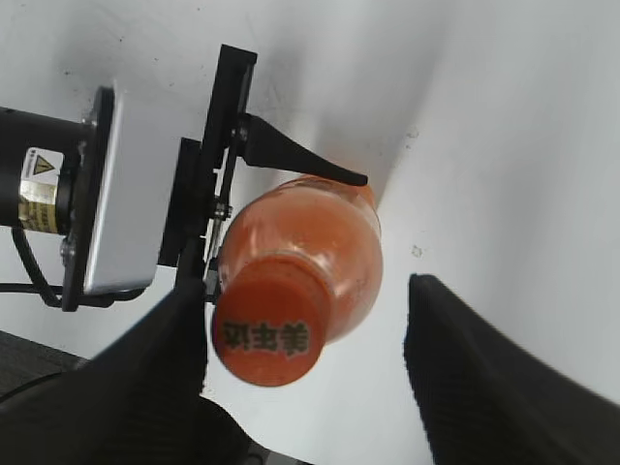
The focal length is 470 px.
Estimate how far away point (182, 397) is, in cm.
10.0
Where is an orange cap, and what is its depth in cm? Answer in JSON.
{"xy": [272, 312], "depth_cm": 11.6}
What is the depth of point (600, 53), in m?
0.313
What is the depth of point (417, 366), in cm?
11.0
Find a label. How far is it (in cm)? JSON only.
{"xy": [42, 167], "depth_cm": 21.3}
